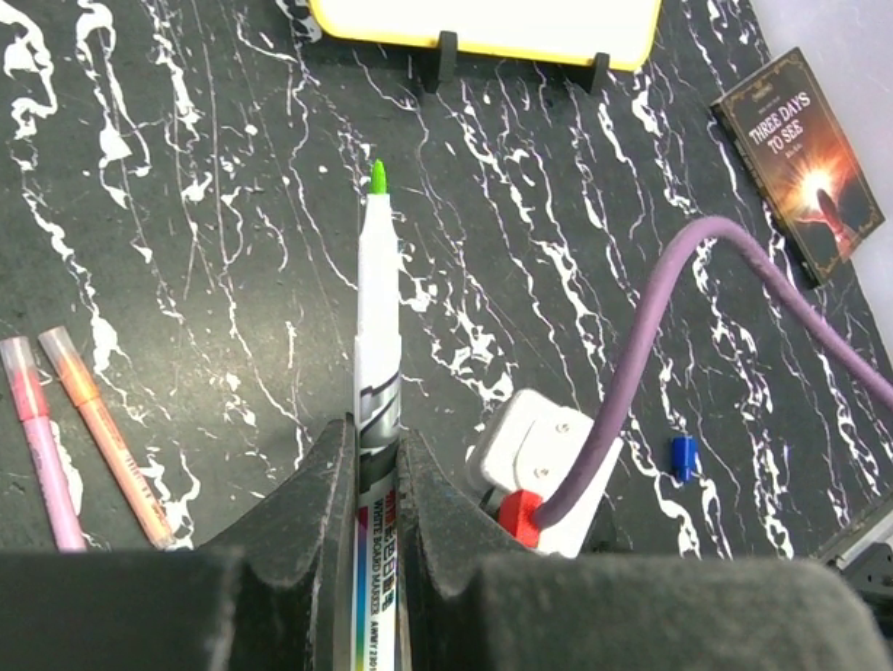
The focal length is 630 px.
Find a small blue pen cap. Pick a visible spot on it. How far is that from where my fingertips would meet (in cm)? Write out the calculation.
Where the fingertips would meet: at (376, 435), depth ≈ 14.9 cm
Small blue pen cap: at (684, 444), depth ≈ 48.0 cm
Ahead = object depth - fingertip depth = 48.0 - 14.9 = 33.1 cm
Right of the fingertips ≈ 23.2 cm
Down from the fingertips ≈ 5.0 cm
Distance = √(ahead² + right² + down²) = √(33.1² + 23.2² + 5.0²) = 40.7 cm
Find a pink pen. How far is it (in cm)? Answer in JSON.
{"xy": [16, 350], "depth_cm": 29.2}
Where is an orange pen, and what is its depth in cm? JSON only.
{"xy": [54, 341], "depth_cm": 30.1}
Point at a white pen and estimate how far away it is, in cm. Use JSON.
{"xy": [375, 348], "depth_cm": 12.9}
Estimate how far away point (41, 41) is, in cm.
33.1
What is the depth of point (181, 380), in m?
0.33
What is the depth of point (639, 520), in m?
0.46
